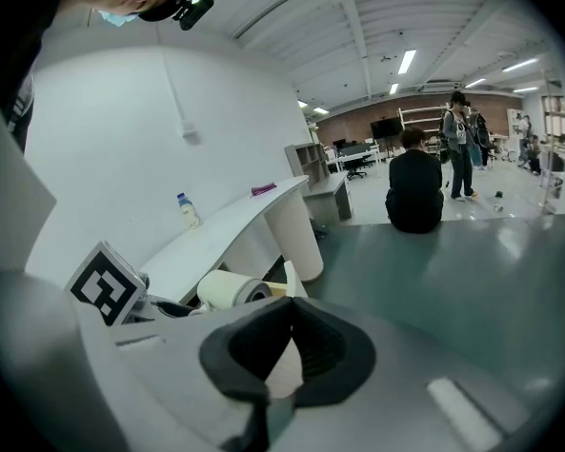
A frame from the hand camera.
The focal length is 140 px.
> Is the spot at pixel [214, 263] or is the spot at pixel [343, 206] the farther one from the camera?
the spot at pixel [343, 206]
> What's the camera depth reading for the spot at pixel [311, 201]?
1.75 meters
> Which is nearest the camera out of the spot at pixel [311, 169] and the spot at pixel [330, 199]?
the spot at pixel [330, 199]
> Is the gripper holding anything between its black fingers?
It doesn't appear to be holding anything.
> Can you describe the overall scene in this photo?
This is a wide-angle view from a gripper in a large, bright indoor workspace with white walls and ceiling lights. A dark green surface and a curved white counter are nearby, and a person in dark clothes sits with their back to the camera. Other people, desks and shelves are visible farther back.
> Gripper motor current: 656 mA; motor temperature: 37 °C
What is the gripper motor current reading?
656 mA
> Depth to the point at pixel [229, 290], please.
0.18 meters
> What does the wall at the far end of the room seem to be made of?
Reddish-brown brick
